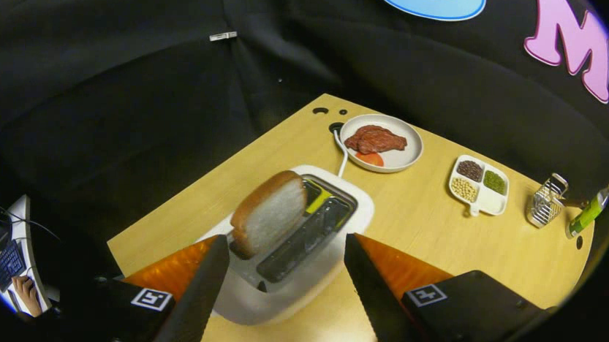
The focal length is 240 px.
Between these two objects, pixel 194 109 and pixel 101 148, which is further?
pixel 194 109

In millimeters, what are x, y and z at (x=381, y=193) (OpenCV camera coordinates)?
(150, 52, 452)

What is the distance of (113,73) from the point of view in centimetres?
45.3

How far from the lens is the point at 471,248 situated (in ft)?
1.12

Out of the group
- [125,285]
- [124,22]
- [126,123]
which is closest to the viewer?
[125,285]

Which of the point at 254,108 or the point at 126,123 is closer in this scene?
the point at 126,123

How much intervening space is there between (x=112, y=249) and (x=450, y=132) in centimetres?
90.3

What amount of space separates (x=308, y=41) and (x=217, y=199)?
60.1 centimetres

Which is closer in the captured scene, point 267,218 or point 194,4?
point 267,218

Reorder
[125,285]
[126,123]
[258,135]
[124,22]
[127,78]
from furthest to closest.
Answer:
[258,135], [126,123], [127,78], [124,22], [125,285]

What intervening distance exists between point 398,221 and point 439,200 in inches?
4.35

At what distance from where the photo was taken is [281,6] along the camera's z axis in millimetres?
590

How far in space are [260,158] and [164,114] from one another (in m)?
0.41

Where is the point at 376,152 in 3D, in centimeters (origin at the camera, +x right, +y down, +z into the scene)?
(16.2, -4.6, 52.4)

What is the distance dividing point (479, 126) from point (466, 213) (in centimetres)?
29.9

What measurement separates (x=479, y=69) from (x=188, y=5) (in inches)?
33.23

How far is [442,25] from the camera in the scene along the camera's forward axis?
38.7 cm

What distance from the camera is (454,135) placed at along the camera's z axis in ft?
1.92

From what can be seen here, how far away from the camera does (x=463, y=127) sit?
549 mm

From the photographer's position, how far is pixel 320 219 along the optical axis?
0.23 m

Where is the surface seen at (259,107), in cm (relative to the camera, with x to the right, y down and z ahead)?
(-17.9, -29.4, 92.2)

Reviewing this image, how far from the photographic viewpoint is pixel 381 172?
1.574ft

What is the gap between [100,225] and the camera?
62.2 centimetres
